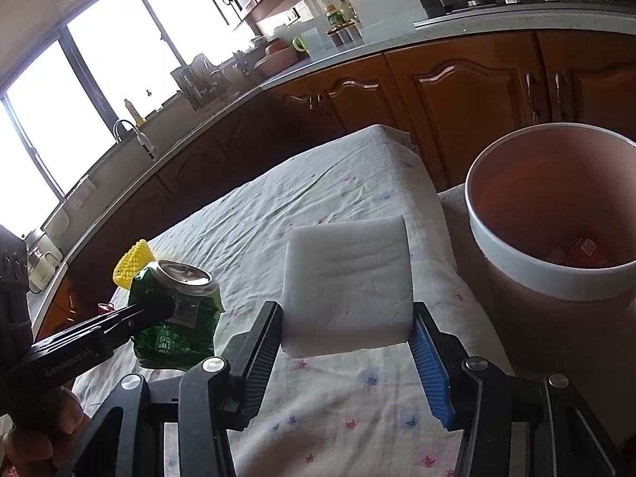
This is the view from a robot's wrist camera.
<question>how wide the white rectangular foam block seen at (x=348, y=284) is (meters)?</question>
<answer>0.054m</answer>
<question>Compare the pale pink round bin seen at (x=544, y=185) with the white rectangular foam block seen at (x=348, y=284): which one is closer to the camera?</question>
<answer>the white rectangular foam block</answer>
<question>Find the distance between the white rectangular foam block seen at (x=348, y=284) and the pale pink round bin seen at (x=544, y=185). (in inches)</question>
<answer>11.4in</answer>
